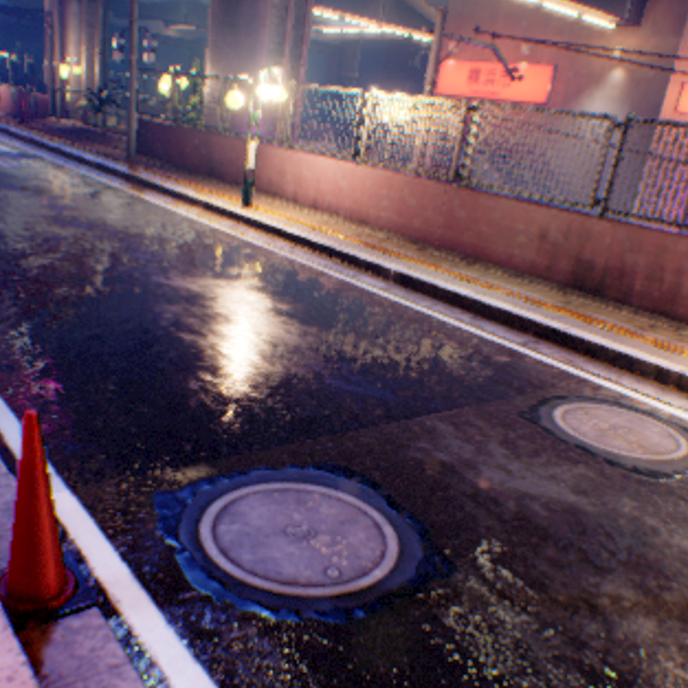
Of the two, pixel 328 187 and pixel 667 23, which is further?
pixel 667 23

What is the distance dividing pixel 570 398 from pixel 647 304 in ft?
11.4

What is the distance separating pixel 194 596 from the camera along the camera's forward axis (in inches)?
120

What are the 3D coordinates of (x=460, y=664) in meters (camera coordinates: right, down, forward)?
(0.49, 1.36, 2.86)

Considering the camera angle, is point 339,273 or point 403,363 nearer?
point 403,363

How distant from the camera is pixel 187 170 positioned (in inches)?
716

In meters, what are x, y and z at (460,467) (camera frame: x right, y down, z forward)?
(0.78, 0.84, 4.67)

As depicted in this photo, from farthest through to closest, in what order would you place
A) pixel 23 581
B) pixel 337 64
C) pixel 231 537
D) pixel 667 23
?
1. pixel 337 64
2. pixel 667 23
3. pixel 231 537
4. pixel 23 581

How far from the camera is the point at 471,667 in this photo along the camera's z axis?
286 centimetres

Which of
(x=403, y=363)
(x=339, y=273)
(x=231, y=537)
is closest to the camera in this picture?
(x=231, y=537)

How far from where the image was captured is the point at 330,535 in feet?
12.0

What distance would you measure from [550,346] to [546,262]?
270cm

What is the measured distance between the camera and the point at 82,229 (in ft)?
34.5

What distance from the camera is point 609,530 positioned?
4124mm

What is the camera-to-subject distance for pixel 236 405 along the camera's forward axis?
513 centimetres

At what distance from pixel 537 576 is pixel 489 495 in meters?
0.82

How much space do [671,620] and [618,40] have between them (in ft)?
99.5

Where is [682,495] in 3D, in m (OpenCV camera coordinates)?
(2.28, 1.04, 4.71)

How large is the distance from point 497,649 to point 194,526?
161 centimetres

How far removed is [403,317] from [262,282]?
6.24ft

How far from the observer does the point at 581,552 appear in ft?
12.6

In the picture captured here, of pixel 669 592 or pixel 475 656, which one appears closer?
pixel 475 656

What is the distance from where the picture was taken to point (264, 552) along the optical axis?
3432 mm
